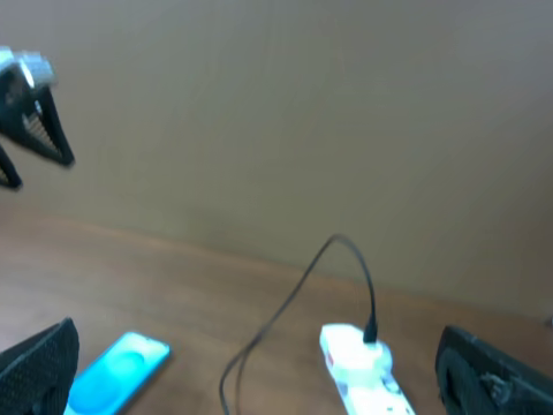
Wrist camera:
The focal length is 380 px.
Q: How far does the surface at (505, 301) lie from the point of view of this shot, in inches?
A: The camera is 25.1 in from the surface at (505, 301).
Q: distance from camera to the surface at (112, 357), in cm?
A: 42.9 cm from the camera.
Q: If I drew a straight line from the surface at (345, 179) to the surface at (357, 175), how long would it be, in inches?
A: ~0.8 in
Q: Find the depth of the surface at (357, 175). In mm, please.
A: 632 mm or so.
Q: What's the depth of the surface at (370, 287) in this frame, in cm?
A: Approximately 65.7 cm.
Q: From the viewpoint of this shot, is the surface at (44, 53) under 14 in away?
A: no
